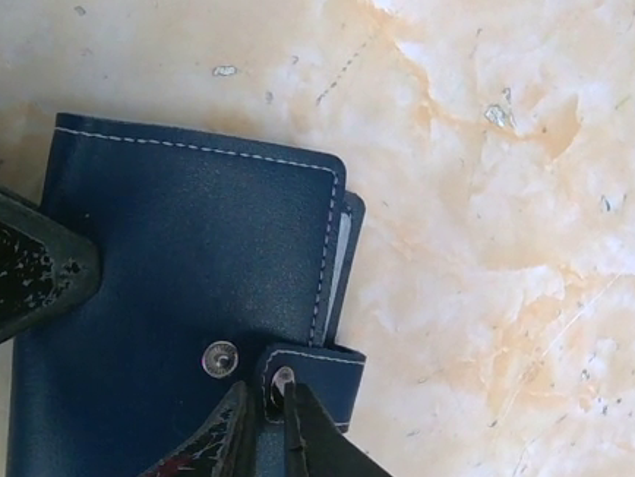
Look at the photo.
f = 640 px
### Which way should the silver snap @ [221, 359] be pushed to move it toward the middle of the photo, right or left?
right

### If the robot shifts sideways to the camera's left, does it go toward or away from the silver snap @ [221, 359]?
toward

